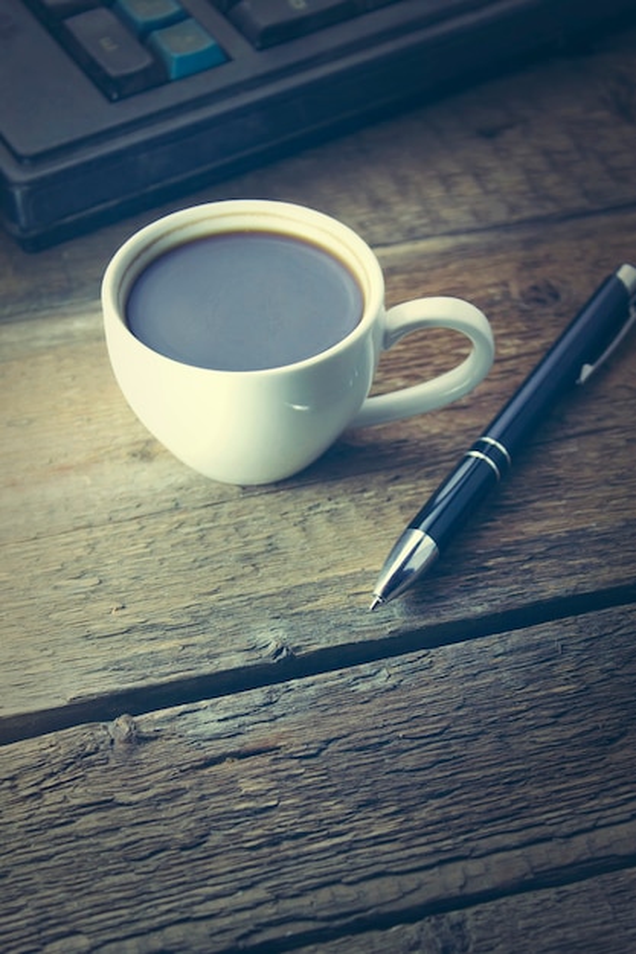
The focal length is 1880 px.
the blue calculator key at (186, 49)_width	2.0cm
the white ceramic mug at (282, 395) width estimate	8.5cm
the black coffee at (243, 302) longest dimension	5.3cm
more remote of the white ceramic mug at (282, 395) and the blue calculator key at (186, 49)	the blue calculator key
